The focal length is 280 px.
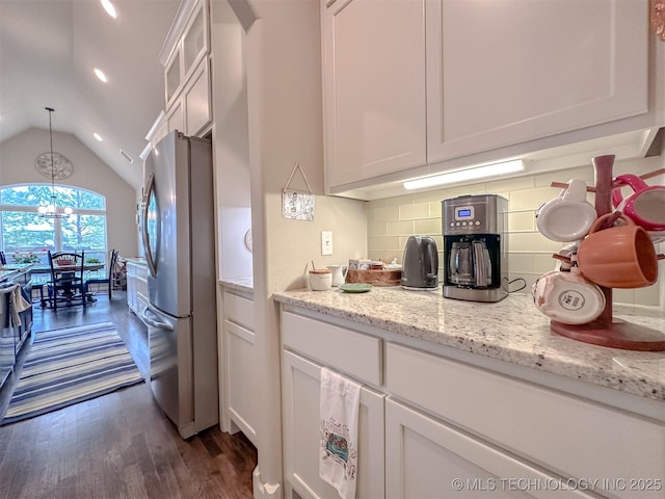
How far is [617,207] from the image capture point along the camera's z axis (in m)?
0.64

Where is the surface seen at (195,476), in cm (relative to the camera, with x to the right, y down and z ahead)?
(-69, 114, 142)

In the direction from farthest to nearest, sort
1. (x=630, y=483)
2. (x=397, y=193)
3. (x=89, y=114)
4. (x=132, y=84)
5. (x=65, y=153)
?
(x=65, y=153) > (x=89, y=114) > (x=132, y=84) > (x=397, y=193) > (x=630, y=483)

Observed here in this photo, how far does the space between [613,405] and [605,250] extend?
0.93ft

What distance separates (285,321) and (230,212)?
3.11 feet

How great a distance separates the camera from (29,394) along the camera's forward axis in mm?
2164

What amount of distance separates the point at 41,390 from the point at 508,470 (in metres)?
3.20

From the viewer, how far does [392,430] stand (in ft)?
2.66

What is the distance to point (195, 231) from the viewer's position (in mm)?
1701

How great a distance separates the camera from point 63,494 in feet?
4.30

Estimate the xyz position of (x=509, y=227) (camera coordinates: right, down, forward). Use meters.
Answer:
(0.73, -0.09, 1.16)

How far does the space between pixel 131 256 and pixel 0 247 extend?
2362mm

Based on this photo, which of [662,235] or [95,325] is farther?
[95,325]

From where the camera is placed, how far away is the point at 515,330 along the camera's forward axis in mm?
684

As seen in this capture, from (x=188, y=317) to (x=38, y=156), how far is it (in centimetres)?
805

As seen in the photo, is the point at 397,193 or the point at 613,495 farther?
the point at 397,193

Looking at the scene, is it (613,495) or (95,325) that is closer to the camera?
(613,495)

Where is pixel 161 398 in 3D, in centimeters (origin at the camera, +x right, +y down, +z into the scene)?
(-115, 100, 190)

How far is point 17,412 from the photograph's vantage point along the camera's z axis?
194 cm

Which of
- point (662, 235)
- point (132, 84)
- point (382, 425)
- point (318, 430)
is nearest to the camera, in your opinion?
point (662, 235)

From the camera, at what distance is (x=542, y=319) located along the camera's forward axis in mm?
763

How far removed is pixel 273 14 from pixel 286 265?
3.58 ft

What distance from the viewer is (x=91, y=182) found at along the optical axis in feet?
23.4
